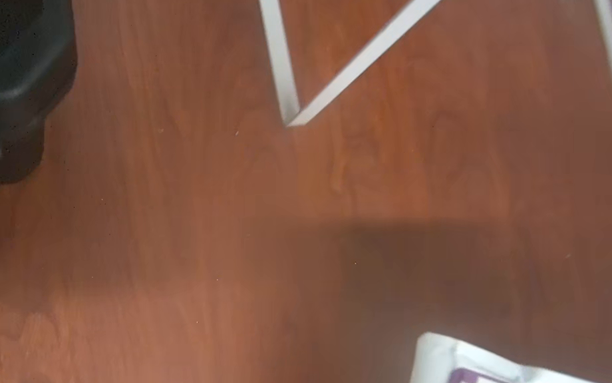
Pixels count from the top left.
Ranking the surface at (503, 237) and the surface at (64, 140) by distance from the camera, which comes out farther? The surface at (503, 237)
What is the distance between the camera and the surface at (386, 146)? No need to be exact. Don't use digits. Thirty-one centimetres
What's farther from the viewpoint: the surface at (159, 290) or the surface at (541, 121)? The surface at (541, 121)
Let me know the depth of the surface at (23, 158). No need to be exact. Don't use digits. Sixteen centimetres
